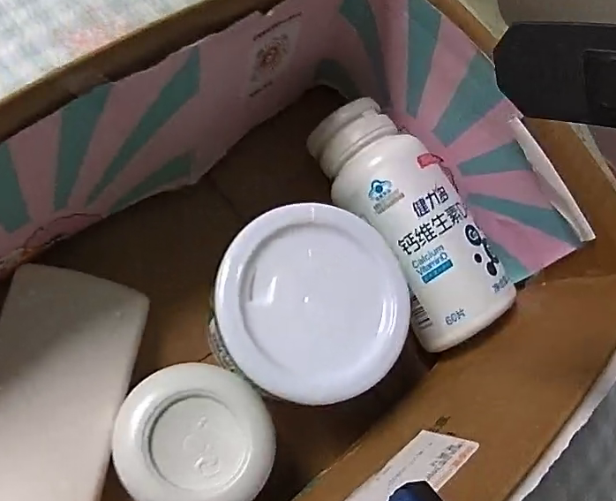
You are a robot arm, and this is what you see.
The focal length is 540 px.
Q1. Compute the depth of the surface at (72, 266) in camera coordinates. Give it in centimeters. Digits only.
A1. 20.6

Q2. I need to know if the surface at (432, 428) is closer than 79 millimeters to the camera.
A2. No.

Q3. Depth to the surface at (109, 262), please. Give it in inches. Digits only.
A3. 8.3

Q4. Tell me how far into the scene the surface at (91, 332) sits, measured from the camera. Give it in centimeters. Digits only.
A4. 19.2

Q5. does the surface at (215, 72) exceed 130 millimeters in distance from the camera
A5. Yes.

